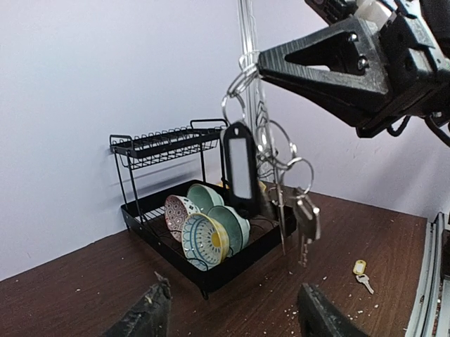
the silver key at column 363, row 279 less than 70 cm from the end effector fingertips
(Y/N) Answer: Y.
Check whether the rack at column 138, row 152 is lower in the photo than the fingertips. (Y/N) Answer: N.
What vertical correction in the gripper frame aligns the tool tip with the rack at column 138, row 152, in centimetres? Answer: 5.6 cm down.
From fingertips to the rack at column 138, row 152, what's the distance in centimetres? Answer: 39.8 cm.
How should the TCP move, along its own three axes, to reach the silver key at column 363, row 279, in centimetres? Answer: 24.6 cm right, 25.0 cm down, 19.7 cm forward.
